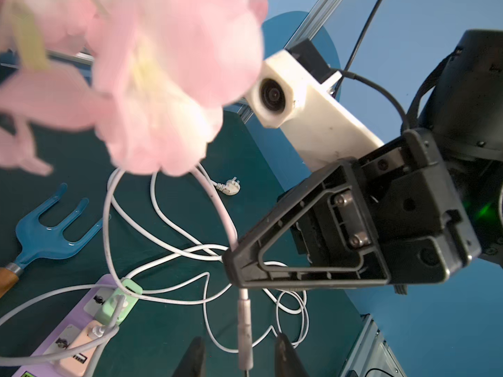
<question>Relative to the gripper, how far over to the left or right is the blue hand fork @ (53, 231)?
(1) 9.1 inches left (2) 9.1 inches right</question>
<answer>(1) 9.1 inches left</answer>
<question>How much farther forward along the tool axis is the blue hand fork @ (53, 231) than the fingertips?
(1) 14.2 inches (2) 3.7 inches (3) 7.2 inches</question>
<answer>(3) 7.2 inches</answer>
